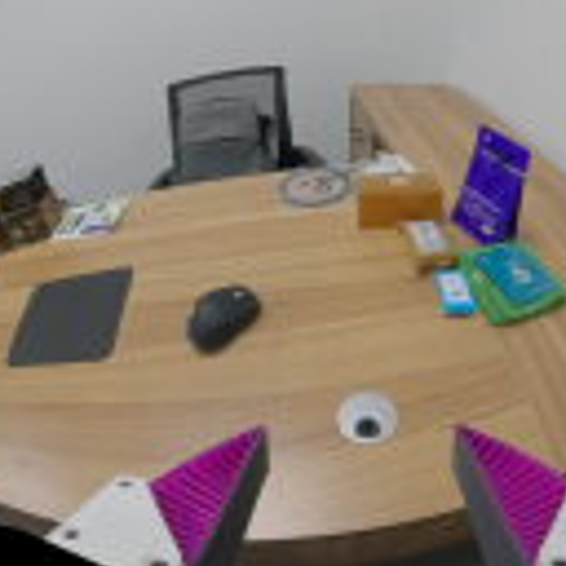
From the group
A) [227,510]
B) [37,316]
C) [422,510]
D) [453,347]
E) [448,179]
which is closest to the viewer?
[227,510]

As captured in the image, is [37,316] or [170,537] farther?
[37,316]

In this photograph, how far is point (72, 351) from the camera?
0.553m

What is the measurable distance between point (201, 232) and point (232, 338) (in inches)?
11.23

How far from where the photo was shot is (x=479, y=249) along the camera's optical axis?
22.57 inches

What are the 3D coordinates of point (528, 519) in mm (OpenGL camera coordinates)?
(63, -65, -74)

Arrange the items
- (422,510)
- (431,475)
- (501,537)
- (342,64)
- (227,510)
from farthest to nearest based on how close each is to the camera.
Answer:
1. (342,64)
2. (431,475)
3. (422,510)
4. (227,510)
5. (501,537)

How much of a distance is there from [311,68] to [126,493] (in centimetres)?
195.2

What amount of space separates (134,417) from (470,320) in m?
0.487

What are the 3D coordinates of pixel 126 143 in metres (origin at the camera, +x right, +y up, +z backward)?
(-0.902, 0.754, -1.920)

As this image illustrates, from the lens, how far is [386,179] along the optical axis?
663mm

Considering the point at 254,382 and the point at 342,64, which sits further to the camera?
the point at 342,64

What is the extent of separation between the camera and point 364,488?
0.365m

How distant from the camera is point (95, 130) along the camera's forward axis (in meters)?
1.838

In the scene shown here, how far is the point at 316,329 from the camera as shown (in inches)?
21.08

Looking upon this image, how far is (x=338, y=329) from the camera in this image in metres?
0.530

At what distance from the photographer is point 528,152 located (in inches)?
19.21

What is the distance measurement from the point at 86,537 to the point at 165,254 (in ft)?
2.180

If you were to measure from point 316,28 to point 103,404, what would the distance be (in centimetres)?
177.7

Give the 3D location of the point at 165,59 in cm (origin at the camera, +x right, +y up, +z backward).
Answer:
(-64.0, 108.8, -162.6)

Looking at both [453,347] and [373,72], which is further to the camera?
[373,72]

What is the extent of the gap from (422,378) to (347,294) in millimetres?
178

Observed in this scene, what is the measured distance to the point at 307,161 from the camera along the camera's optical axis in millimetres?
1277
